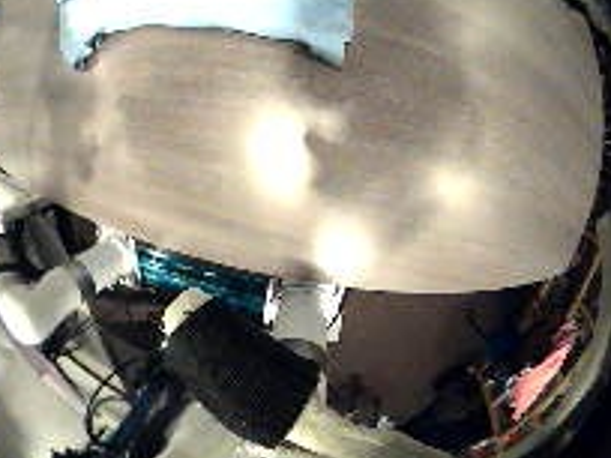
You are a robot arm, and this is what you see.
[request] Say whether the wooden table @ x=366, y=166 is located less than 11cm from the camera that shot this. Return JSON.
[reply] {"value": false}
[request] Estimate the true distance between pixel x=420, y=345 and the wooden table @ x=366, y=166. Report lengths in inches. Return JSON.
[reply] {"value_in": 66.5}
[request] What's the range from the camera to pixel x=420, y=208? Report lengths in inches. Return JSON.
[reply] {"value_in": 11.2}
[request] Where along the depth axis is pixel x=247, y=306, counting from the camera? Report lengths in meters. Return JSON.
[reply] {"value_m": 0.480}
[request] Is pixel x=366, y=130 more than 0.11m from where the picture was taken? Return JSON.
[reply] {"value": true}
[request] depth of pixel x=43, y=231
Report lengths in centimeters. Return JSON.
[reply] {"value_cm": 79.8}
